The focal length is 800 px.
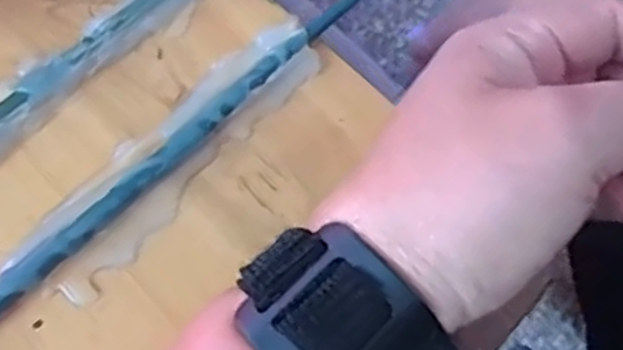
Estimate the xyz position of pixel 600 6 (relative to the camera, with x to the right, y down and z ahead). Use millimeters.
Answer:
(83, -49, 229)

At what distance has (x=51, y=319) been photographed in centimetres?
24.9

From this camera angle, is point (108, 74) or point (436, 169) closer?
point (436, 169)

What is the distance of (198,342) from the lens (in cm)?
19.4

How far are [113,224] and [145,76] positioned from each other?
5.3 cm

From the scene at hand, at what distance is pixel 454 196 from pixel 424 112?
0.026 meters

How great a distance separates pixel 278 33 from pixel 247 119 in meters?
0.033

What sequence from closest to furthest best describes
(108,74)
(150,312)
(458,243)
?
(458,243) → (150,312) → (108,74)

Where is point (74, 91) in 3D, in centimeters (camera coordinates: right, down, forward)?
(-8.1, -2.8, 26.9)

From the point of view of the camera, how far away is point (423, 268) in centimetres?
18.7

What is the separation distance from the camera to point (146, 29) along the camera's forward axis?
10.92 inches

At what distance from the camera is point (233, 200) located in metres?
0.260

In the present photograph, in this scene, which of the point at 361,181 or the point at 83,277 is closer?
the point at 361,181

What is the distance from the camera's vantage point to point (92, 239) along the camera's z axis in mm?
254

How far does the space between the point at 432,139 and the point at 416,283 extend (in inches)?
1.36

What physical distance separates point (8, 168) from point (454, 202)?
0.507 ft

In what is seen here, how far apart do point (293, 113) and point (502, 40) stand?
0.083m

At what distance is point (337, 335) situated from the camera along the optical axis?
18.1cm

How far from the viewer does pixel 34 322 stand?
0.815 ft

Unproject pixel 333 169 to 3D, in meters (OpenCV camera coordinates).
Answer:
(0.007, -0.002, 0.267)

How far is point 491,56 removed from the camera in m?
0.210

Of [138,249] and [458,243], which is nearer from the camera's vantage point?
[458,243]

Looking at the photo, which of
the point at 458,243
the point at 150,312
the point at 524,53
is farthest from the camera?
the point at 150,312
